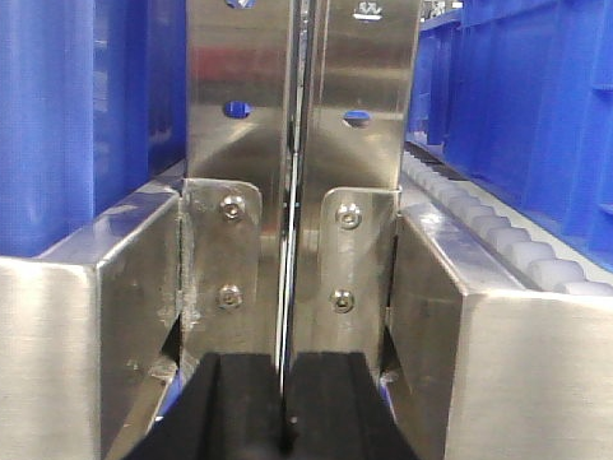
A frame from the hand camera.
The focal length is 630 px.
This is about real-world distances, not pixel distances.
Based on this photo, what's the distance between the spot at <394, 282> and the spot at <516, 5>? 218 mm
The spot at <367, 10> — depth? 269 mm
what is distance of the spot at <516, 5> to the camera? 422 mm
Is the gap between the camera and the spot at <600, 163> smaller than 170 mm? No
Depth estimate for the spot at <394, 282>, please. 330 mm
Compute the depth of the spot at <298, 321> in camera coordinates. 331 mm
